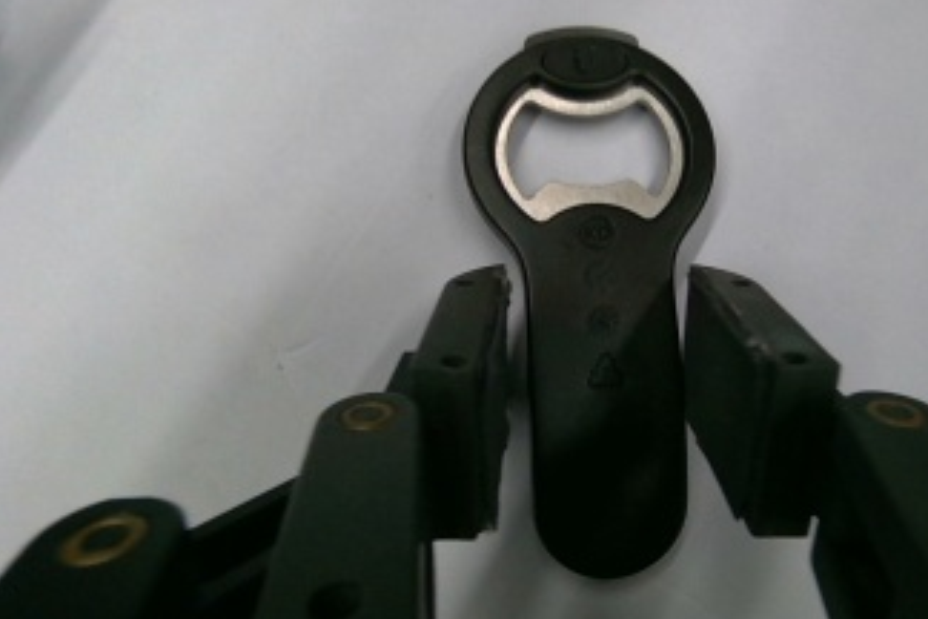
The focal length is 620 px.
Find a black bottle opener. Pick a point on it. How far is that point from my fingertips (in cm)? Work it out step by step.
Where the fingertips would meet: pixel (614, 332), depth ≈ 11.2 cm
Black bottle opener: pixel (594, 236), depth ≈ 10.0 cm
Forward = object depth − fingertip depth = 10.0 − 11.2 = -1.2 cm
Right of the fingertips ≈ -0.4 cm
Down from the fingertips ≈ -1.5 cm
Total distance = √(forward² + right² + down²) = √((-1.2)² + (-0.4)² + (-1.5)²) = 2.0 cm
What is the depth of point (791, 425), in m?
0.075
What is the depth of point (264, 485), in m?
0.109
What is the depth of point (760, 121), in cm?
12.5
